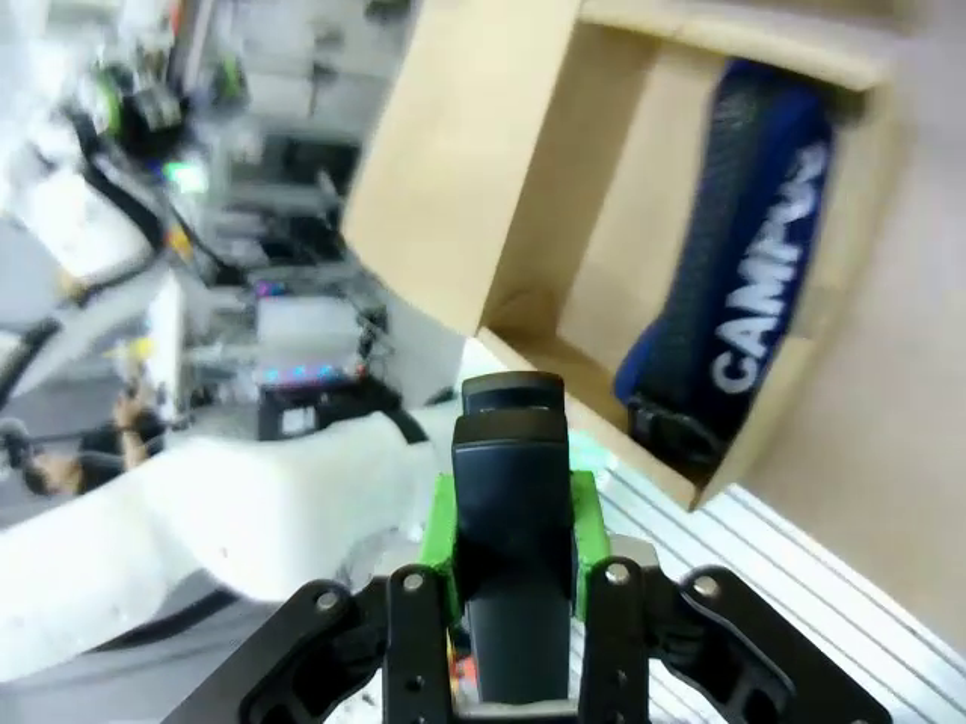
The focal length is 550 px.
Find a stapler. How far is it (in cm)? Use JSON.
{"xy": [512, 500], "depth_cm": 12.4}
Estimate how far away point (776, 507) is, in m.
0.30
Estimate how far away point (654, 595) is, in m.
0.10
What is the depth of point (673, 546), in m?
0.36
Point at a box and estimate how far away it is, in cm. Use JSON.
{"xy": [604, 198], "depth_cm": 36.9}
